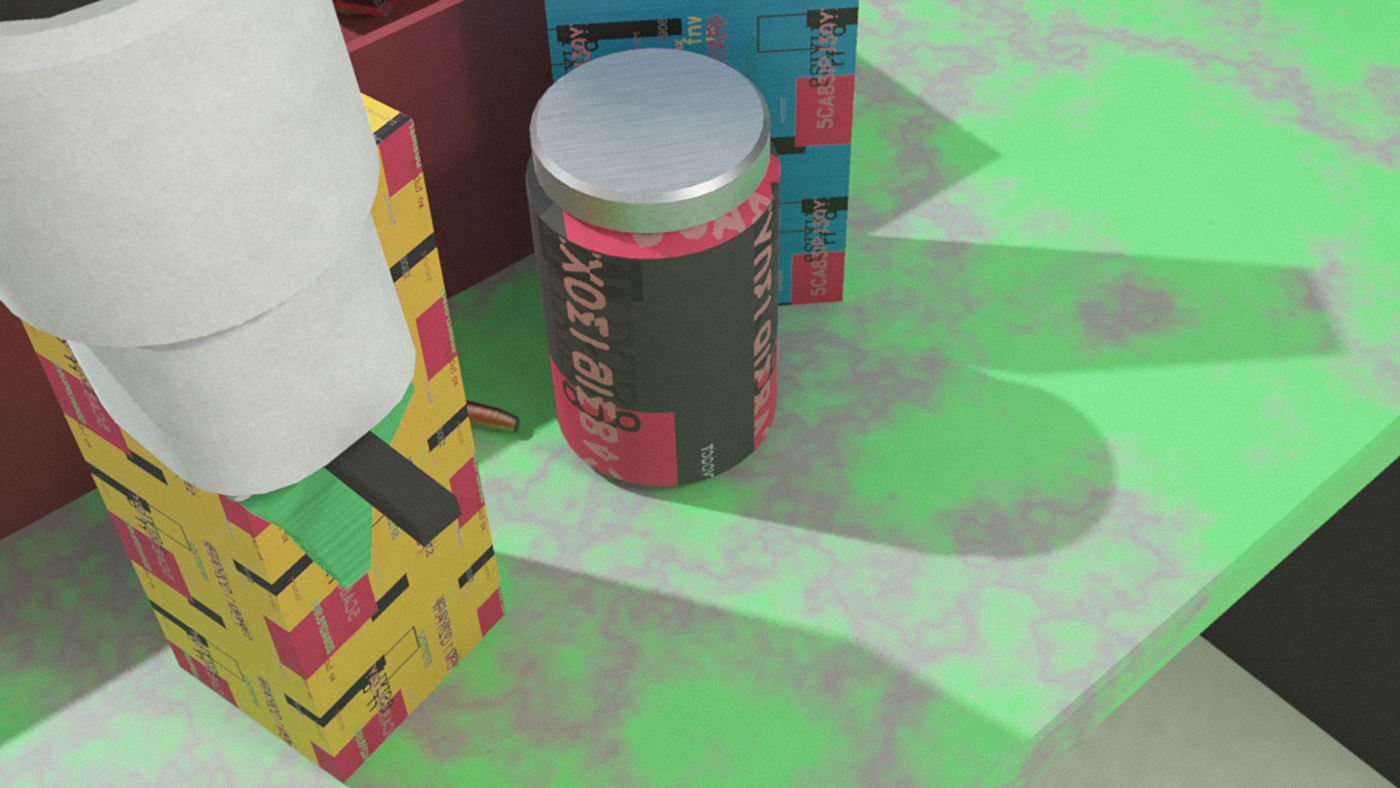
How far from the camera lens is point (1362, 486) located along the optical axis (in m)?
0.595

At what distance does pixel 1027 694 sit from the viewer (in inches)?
20.15

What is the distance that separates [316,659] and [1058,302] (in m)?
0.304

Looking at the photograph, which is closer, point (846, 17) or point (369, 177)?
point (369, 177)

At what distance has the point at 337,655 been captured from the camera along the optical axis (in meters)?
0.462

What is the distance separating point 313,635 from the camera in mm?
448

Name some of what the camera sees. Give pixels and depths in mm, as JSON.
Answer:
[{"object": "jar", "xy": [657, 262], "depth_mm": 485}]

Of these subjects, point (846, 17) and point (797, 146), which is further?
point (797, 146)

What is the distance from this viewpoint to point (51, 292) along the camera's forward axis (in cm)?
23.7

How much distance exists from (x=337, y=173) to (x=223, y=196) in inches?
0.82

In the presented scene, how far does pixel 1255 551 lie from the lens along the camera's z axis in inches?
21.54

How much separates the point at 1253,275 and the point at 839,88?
0.185 metres

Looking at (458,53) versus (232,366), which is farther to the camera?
(458,53)

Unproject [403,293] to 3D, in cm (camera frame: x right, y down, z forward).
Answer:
(-7.2, -2.4, 41.5)

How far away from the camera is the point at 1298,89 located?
69.9 cm

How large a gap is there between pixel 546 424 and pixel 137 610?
0.478 ft

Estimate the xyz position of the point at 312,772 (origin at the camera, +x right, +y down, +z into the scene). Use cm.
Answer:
(-11.3, 11.1, 50.0)

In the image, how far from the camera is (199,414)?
0.259m
